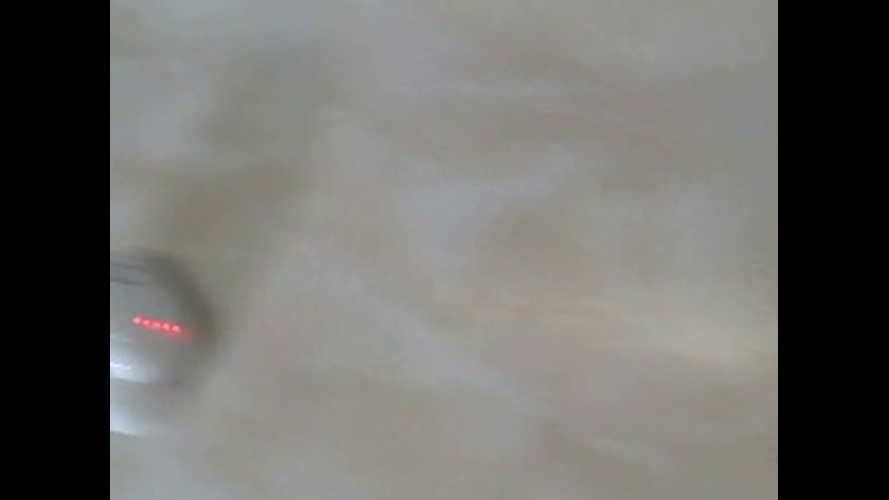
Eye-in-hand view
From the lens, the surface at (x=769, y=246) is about 103 millimetres away.
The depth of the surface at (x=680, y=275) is 109 millimetres.
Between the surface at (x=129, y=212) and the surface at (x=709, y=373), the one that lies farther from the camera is the surface at (x=129, y=212).
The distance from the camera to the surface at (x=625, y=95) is 114 millimetres.
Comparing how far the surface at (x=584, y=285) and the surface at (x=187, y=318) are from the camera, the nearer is the surface at (x=584, y=285).
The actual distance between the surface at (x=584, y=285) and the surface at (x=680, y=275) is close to 13 millimetres.
